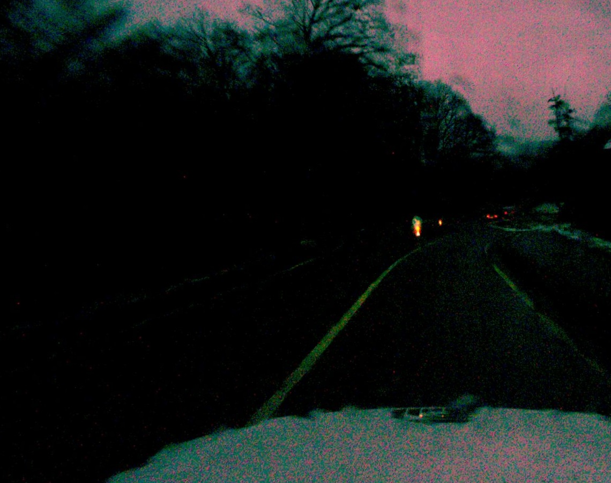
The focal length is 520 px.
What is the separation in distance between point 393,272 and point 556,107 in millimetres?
48710

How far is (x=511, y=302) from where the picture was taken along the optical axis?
314 inches

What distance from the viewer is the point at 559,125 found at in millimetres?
52884

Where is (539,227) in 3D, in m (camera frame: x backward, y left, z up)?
(-41.33, -20.93, 1.08)

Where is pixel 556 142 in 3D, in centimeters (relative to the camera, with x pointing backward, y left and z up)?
(-5322, -2923, 1094)

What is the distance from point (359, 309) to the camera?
8628 millimetres

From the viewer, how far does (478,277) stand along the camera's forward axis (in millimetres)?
11211

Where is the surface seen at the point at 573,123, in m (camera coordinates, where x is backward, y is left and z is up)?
(-52.41, -31.01, 13.09)

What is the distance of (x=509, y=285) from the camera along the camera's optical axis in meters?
10.4

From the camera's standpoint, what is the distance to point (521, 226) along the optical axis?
4674cm

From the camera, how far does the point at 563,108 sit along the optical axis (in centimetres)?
5191

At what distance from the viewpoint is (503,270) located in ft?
41.3

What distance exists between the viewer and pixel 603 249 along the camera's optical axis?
14.7 metres
